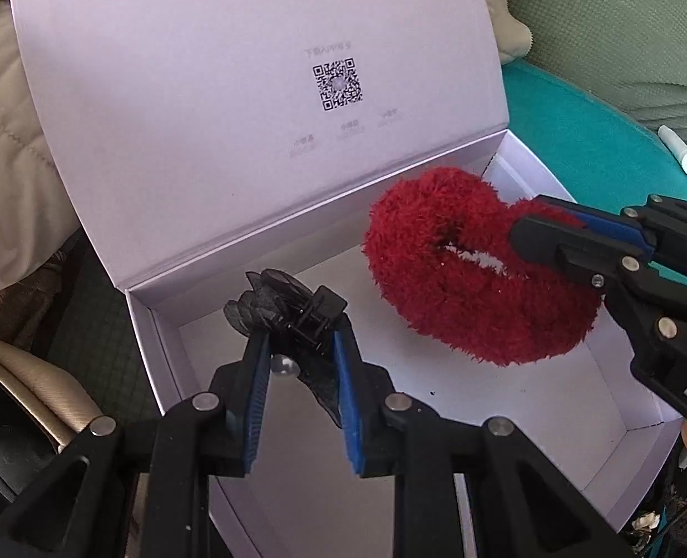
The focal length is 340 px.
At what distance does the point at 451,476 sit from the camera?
5.9 centimetres

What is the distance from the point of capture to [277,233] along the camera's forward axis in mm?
141

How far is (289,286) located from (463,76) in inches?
5.36

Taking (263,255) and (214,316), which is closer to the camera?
(263,255)

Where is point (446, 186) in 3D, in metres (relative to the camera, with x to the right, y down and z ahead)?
(0.041, -0.035, 0.126)

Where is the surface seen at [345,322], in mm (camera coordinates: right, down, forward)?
(1, 16, 126)

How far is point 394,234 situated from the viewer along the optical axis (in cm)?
13.2

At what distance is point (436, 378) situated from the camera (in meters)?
0.172

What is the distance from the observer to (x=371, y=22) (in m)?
0.114

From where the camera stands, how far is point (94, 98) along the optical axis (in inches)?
3.18

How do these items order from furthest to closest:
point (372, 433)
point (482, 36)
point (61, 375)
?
1. point (482, 36)
2. point (61, 375)
3. point (372, 433)

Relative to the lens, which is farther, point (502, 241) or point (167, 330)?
point (167, 330)

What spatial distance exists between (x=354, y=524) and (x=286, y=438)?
58 mm

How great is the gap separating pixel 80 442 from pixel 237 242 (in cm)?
9.5

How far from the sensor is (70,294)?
0.527 ft

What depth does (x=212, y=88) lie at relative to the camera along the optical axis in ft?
0.327

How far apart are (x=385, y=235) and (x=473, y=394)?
0.104 metres

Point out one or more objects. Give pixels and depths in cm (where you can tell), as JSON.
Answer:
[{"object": "beige bag", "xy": [6, 374]}, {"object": "scrunchie", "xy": [446, 263], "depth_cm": 12.8}, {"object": "black hair clip", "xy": [290, 310], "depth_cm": 12.4}, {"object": "QR code", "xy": [337, 83], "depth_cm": 12.0}, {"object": "open pale lilac box", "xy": [173, 341], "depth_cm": 14.7}]
